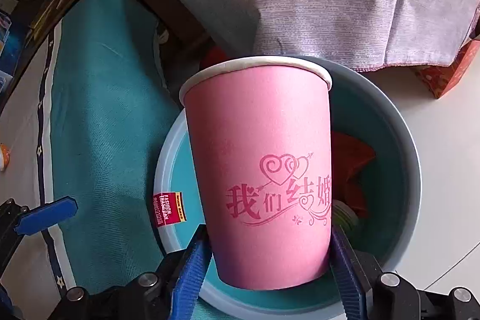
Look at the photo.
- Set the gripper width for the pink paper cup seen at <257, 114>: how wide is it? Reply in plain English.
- My estimate is 54 millimeters.
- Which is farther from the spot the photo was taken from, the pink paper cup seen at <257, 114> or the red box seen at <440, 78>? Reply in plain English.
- Probably the red box.
